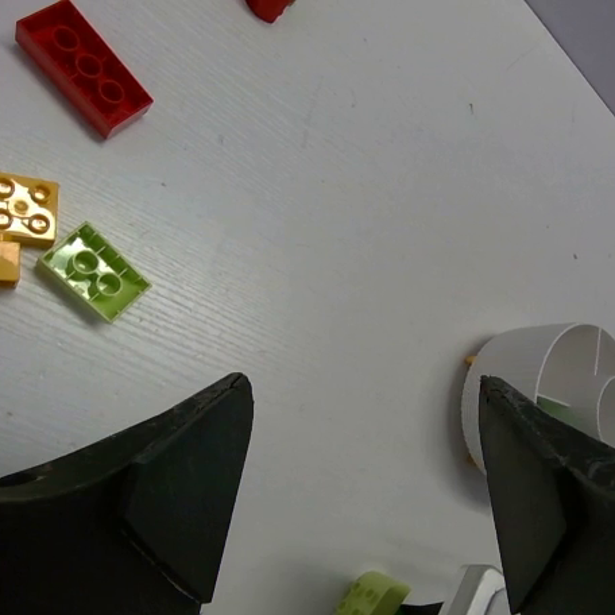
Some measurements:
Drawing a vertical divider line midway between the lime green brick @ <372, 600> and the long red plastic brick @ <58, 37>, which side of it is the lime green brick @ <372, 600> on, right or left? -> right
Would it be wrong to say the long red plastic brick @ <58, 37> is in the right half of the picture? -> yes
